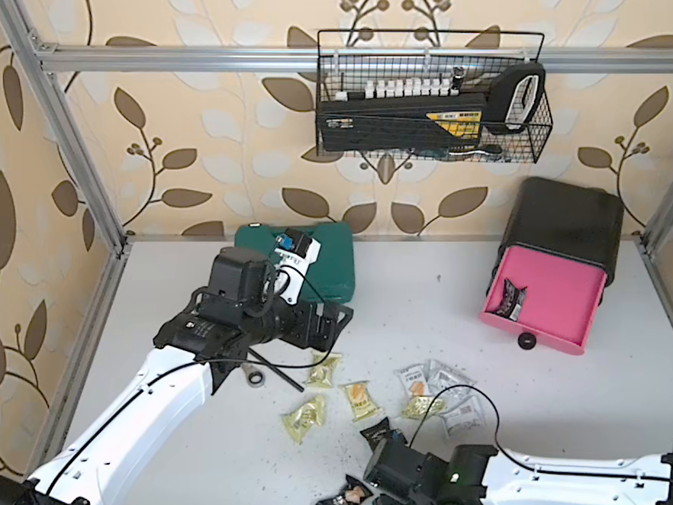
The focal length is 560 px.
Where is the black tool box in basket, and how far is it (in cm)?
(385, 115), 83.4 cm
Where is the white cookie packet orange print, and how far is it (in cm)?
(414, 377), 99.3 cm
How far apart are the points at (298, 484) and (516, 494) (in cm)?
43.4
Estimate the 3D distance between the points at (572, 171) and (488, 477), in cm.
76.0
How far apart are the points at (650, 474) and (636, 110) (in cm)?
78.2
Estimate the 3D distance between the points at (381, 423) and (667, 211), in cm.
76.3
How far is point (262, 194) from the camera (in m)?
1.172
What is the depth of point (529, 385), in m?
1.002
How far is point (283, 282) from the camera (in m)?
0.720
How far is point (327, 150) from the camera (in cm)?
90.2
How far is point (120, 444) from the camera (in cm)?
47.2
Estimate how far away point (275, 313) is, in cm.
69.7
